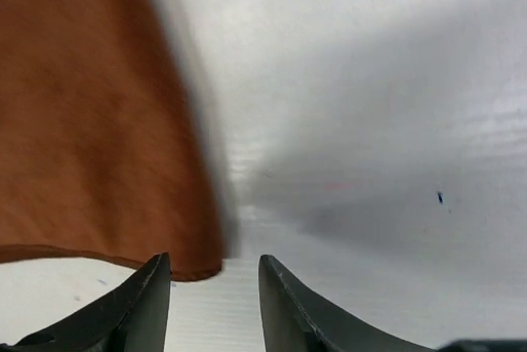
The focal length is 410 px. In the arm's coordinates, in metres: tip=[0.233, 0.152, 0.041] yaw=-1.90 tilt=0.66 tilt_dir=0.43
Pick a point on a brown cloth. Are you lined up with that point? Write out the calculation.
Brown cloth: at (39, 140)
Where the gripper would land, going straight down: (247, 232)
Offset right in the picture ≈ -0.097 m
Offset up in the picture ≈ 0.033 m
Picture right, in the arm's axes = (cos(yaw), sin(yaw)) = (cos(-1.90), sin(-1.90)) = (-0.323, -0.946)
Picture up, in the arm's axes = (-sin(yaw), cos(yaw)) = (0.946, -0.323)
Move = offset right × picture right + offset up × picture up = -0.097 × (-0.323, -0.946) + 0.033 × (0.946, -0.323) = (0.063, 0.081) m
Goal = tip + move = (0.233, 0.152) + (0.063, 0.081) = (0.296, 0.233) m
Length of the move = √(0.063² + 0.081²) = 0.103 m
Lined up (within 0.02 m)? 0.103 ≥ 0.02, so no
